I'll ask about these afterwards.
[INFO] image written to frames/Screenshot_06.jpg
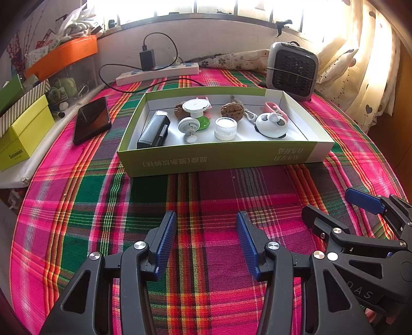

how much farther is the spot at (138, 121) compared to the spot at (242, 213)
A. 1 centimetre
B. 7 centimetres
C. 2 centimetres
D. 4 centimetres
B. 7 centimetres
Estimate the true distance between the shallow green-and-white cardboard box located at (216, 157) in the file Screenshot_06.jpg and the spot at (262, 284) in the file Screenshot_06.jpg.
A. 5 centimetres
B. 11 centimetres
B. 11 centimetres
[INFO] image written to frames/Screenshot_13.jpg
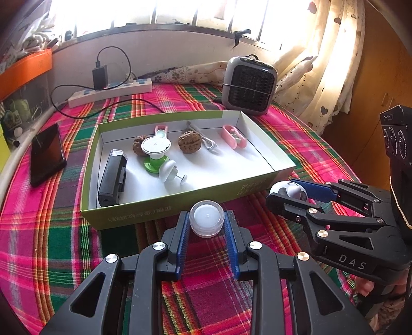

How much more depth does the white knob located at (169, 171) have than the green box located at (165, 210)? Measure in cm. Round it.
2 centimetres.
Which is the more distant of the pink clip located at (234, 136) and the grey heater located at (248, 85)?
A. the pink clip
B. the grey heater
B. the grey heater
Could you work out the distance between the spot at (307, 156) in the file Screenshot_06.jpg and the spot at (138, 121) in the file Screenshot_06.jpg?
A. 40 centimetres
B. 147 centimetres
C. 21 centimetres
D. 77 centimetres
C. 21 centimetres
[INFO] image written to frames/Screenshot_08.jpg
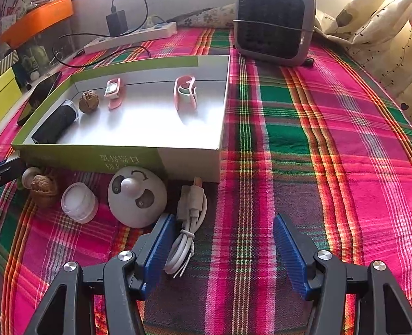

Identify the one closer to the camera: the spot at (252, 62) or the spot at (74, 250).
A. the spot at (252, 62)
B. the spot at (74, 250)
B. the spot at (74, 250)
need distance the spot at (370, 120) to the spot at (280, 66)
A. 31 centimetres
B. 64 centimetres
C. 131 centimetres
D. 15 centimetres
D. 15 centimetres
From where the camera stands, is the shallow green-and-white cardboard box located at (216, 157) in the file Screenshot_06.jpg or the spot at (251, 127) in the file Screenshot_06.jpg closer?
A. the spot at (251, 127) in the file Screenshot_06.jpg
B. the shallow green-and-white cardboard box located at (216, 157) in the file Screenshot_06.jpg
B. the shallow green-and-white cardboard box located at (216, 157) in the file Screenshot_06.jpg
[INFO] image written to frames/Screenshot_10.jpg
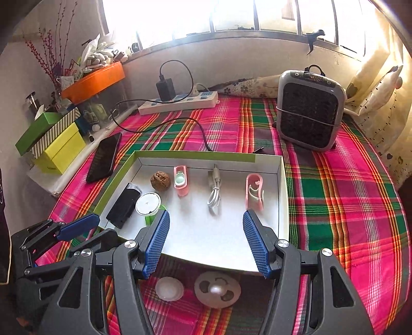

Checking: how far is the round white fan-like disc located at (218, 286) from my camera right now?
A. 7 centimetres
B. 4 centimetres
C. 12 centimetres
C. 12 centimetres
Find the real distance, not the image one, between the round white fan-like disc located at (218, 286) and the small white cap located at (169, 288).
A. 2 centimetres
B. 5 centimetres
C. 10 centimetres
B. 5 centimetres
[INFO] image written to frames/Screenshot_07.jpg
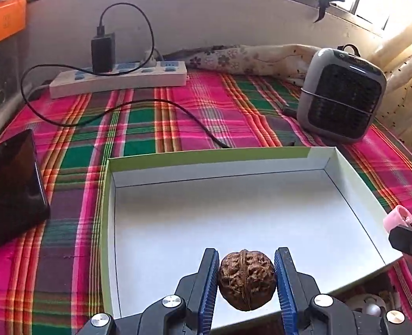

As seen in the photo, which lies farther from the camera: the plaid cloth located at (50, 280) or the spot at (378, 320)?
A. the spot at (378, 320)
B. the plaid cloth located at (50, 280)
B. the plaid cloth located at (50, 280)
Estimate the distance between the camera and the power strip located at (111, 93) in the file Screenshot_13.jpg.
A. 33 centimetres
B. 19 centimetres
A. 33 centimetres
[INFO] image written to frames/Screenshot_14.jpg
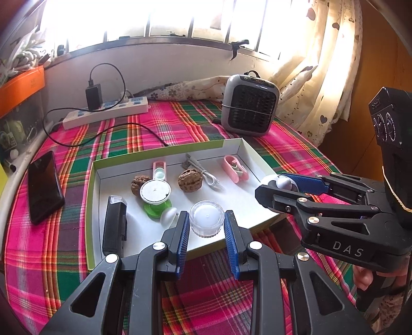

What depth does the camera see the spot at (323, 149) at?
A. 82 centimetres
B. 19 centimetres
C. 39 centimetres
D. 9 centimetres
A. 82 centimetres
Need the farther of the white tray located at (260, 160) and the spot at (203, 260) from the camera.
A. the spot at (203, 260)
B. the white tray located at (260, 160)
B. the white tray located at (260, 160)
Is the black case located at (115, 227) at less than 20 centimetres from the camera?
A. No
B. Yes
B. Yes
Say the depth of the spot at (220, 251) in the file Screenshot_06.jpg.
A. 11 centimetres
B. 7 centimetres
A. 11 centimetres
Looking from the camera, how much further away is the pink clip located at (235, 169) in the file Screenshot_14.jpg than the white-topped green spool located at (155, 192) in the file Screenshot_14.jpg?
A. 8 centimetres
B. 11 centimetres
A. 8 centimetres
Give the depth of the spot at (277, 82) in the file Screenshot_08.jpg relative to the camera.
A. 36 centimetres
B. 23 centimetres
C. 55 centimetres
B. 23 centimetres
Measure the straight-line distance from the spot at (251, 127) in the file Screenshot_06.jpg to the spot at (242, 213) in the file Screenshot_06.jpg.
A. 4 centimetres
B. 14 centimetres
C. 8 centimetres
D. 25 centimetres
B. 14 centimetres
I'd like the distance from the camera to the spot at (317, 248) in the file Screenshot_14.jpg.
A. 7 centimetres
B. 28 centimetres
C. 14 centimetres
A. 7 centimetres
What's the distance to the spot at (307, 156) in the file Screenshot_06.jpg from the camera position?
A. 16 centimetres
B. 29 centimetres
A. 16 centimetres
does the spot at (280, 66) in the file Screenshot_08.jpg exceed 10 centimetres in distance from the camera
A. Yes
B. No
A. Yes
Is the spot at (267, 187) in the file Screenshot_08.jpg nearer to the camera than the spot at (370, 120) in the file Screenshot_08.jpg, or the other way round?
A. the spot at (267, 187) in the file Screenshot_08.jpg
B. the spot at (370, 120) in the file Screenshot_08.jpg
A. the spot at (267, 187) in the file Screenshot_08.jpg
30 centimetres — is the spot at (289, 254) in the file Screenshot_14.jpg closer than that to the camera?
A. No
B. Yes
B. Yes
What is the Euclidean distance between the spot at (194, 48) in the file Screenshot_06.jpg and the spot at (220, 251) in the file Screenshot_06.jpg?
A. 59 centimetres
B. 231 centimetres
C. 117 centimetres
A. 59 centimetres
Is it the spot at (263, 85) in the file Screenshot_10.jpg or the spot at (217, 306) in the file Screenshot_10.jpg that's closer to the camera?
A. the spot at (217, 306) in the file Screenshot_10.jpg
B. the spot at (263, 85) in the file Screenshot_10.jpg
A. the spot at (217, 306) in the file Screenshot_10.jpg
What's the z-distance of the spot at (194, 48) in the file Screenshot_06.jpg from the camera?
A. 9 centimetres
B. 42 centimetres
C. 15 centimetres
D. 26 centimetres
B. 42 centimetres
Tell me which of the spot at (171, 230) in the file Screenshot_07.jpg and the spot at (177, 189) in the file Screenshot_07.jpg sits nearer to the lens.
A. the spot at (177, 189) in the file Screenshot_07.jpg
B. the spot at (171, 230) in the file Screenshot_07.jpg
B. the spot at (171, 230) in the file Screenshot_07.jpg
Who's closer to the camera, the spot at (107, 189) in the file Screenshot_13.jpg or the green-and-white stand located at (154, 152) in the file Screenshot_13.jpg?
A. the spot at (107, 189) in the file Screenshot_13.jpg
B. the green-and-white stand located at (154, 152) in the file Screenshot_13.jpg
A. the spot at (107, 189) in the file Screenshot_13.jpg
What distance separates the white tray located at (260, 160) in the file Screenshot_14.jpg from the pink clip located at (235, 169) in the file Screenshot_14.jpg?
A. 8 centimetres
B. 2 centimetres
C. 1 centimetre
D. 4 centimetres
D. 4 centimetres
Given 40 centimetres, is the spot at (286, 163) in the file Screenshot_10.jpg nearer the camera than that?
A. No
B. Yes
B. Yes
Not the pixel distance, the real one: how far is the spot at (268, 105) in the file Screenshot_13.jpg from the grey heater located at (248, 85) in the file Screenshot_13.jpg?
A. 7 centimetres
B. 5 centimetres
A. 7 centimetres
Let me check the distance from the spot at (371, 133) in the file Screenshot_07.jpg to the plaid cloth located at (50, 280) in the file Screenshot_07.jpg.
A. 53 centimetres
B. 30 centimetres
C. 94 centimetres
A. 53 centimetres
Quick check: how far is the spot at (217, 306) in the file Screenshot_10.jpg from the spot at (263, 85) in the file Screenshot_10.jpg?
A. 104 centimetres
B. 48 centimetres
B. 48 centimetres
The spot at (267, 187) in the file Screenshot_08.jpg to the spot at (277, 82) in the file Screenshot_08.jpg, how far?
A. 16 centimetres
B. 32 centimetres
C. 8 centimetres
A. 16 centimetres
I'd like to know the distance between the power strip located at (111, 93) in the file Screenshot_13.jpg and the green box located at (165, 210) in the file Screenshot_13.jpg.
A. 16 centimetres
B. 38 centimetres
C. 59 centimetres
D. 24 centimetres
B. 38 centimetres
